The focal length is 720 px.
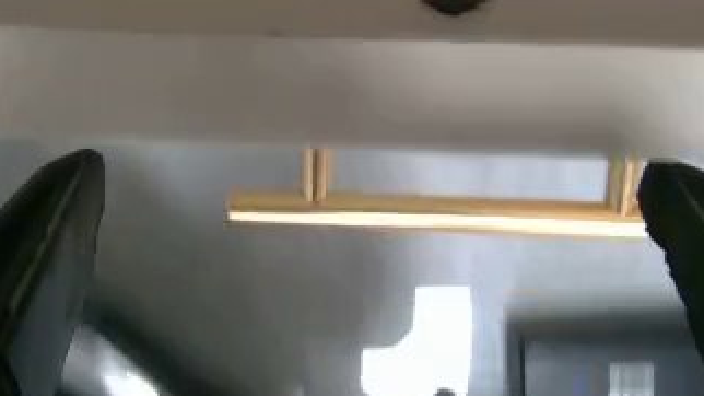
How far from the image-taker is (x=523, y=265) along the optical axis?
2.320 ft

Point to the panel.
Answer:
[329,7]

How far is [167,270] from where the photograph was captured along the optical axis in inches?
27.54

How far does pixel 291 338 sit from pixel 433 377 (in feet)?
0.496

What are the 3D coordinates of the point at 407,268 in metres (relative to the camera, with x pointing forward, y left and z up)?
(0.706, -0.054, -0.068)

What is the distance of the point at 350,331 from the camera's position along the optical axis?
0.723 metres

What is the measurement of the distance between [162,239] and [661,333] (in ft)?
1.644

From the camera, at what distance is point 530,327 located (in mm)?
722

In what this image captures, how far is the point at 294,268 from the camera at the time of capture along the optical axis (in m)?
0.704

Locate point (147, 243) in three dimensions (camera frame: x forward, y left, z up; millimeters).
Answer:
(693, 200, -45)

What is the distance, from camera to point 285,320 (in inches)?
28.26

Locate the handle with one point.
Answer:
(460,208)

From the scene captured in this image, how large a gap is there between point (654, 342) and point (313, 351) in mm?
339

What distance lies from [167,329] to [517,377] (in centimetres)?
35.5

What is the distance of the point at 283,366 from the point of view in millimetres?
730

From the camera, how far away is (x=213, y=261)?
0.700 m
